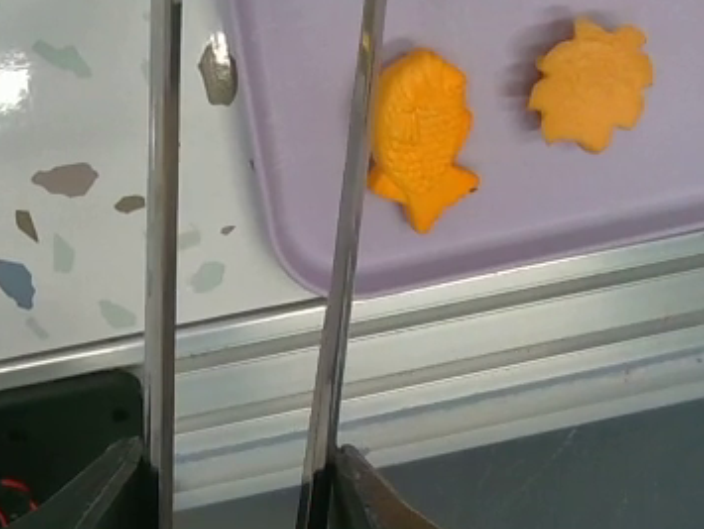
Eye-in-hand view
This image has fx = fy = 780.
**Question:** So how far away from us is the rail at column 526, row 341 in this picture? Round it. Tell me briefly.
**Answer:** Roughly 0.33 metres from the viewpoint.

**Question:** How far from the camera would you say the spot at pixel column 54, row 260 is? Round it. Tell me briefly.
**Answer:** Depth: 0.27 metres.

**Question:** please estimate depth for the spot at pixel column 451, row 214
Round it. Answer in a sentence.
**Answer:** I'd estimate 0.29 metres.

